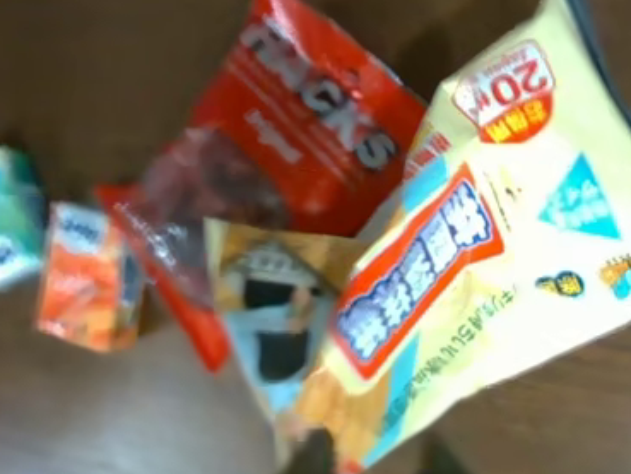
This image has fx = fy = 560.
- What's the depth of point column 55, row 226 in this frame, in inches?
- 12.6 inches.
- What's the depth of point column 366, row 226 in this frame, in inches?
- 9.8 inches.
- What's the depth of point column 16, row 33 in this frame, in inches?
- 15.1 inches.
- What's the depth of point column 29, row 416 in this frame, in inches?
- 14.6 inches.
- What's the depth of point column 206, row 84 in this frame, in inches?
- 12.5 inches.
- What's the depth of point column 404, row 454 in this frame, in inches?
- 10.3 inches.
- how far apart point column 55, row 226 and point column 366, row 226
(in inches)
- 7.1 inches.
- Guess how far point column 156, row 315 is from the lens. (in inches)
- 12.9 inches.
